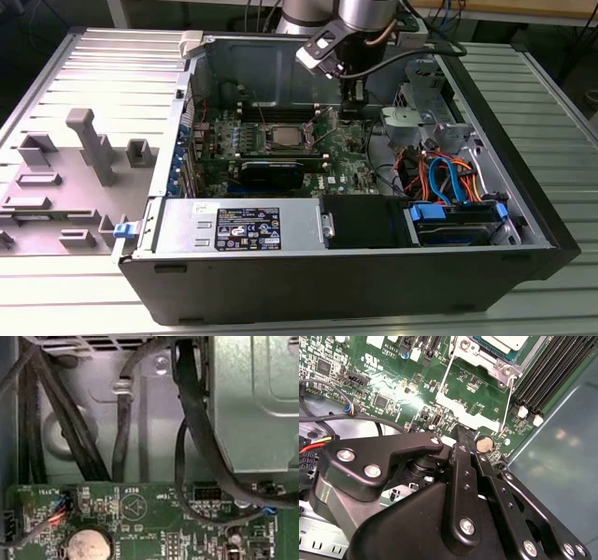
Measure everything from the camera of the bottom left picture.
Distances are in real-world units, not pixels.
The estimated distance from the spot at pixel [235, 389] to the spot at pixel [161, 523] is 10.1 centimeters.
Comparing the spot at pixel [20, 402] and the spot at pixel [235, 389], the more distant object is the spot at pixel [20, 402].
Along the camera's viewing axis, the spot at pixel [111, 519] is 21.3 centimeters out.
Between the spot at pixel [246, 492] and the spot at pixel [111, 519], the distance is 8.2 centimeters.
